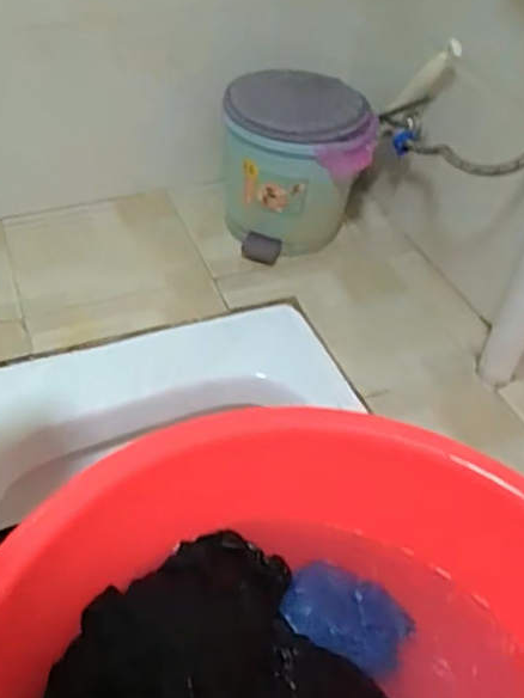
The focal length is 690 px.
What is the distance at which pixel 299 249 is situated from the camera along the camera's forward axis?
1.151 metres

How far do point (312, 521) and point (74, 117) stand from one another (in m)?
0.782

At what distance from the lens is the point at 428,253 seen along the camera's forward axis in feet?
4.016

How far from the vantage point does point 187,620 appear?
2.111 ft

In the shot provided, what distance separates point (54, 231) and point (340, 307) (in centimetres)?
49.4

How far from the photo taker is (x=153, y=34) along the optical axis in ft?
3.465

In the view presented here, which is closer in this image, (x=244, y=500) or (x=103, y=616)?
(x=103, y=616)

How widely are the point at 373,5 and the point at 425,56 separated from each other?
19.4 cm

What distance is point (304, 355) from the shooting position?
101.5cm

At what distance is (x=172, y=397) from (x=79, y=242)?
35.5cm

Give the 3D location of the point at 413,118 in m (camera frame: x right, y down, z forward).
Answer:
(0.245, -0.379, 1.117)

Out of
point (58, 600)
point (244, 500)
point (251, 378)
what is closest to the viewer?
point (58, 600)

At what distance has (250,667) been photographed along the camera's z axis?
62.0 centimetres

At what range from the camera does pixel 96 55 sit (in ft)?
3.433

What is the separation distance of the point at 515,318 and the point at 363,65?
0.473 meters

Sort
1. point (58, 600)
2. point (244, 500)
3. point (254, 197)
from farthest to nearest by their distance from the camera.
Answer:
point (254, 197) > point (244, 500) > point (58, 600)

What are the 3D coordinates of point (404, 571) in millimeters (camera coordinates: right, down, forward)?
(142, 222, 736)

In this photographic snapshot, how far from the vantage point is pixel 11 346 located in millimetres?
984

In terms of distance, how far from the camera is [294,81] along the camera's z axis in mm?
1095

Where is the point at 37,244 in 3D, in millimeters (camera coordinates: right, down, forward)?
(-372, -174, 1106)

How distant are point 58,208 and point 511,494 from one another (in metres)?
0.872

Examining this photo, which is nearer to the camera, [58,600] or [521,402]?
[58,600]

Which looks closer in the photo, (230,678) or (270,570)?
(230,678)
